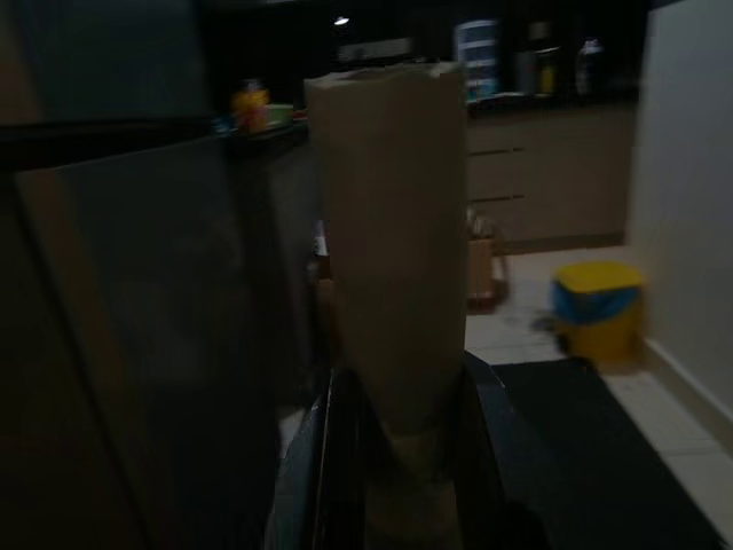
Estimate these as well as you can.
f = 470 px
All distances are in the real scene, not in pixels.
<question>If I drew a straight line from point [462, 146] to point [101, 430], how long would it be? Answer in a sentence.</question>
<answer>Between point [462, 146] and point [101, 430], the distance is 23.4 inches.</answer>
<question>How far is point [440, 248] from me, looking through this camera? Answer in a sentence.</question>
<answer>From where the picture was taken, point [440, 248] is about 3.0 inches away.</answer>
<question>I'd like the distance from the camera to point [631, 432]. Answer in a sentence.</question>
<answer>Relative to the camera, point [631, 432] sits at a depth of 40.0 inches.</answer>
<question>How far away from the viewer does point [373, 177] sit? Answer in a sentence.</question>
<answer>Point [373, 177] lies at roughly 2.7 inches from the camera.</answer>
